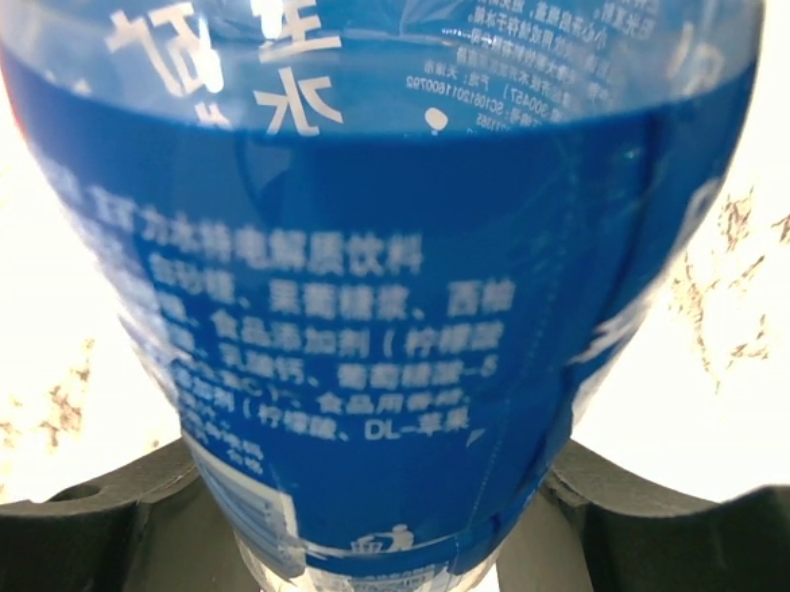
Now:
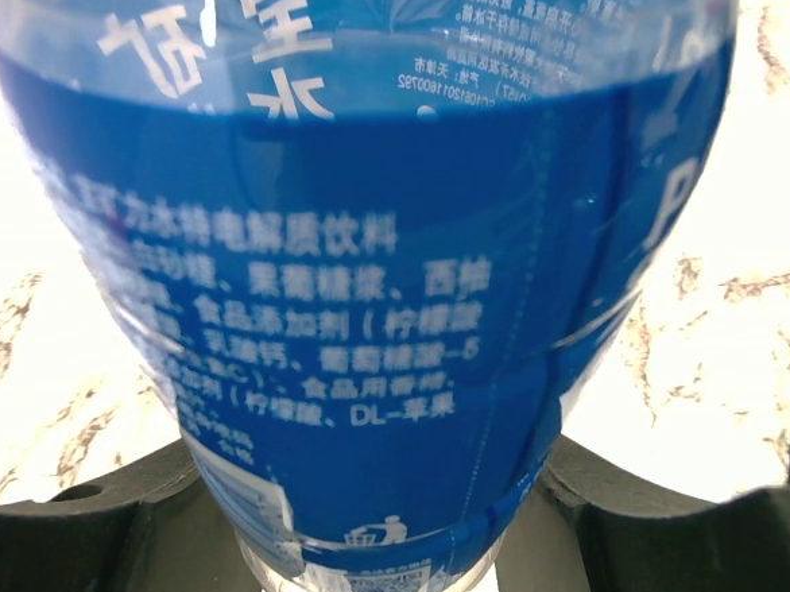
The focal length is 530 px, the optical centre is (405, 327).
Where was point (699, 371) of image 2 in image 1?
[761, 327]
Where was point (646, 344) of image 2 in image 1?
[698, 305]
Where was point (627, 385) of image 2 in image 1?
[681, 353]
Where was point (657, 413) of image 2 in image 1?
[718, 379]
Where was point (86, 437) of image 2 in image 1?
hidden
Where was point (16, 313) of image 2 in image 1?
[78, 376]
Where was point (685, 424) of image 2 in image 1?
[752, 386]
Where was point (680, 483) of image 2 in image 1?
[754, 451]
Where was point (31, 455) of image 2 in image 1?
hidden
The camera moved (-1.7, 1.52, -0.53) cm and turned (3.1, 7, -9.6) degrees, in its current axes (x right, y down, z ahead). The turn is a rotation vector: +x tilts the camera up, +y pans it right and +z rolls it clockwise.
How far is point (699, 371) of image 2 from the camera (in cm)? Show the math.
Same point in image 1: (761, 327)
Lens distortion: small
Without the rotation = (761, 327) rotated by (-3.1, -7, 9.6) degrees = (668, 405)
Disparity in y = 405 - 371 = 34 px
Pixels from centre = 405 - 327 = 78 px
Depth = (focal length × move down - pixels from centre × move ahead) / disparity = (530 × 1.52 - 78 × (-0.53)) / 34 = (805.6 - (-41.34)) / 34 = 846.94 / 34 = 24.9 cm
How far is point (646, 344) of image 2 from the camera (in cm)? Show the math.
Same point in image 1: (698, 305)
Lens distortion: small
Without the rotation = (698, 305) rotated by (-3.1, -7, 9.6) degrees = (616, 375)
Disparity in y = 375 - 344 = 31 px
Pixels from centre = 375 - 327 = 48 px
Depth = (focal length × move down - pixels from centre × move ahead) / disparity = (530 × 1.52 - 48 × (-0.53)) / 31 = (805.6 - (-25.44)) / 31 = 831.04 / 31 = 26.8 cm
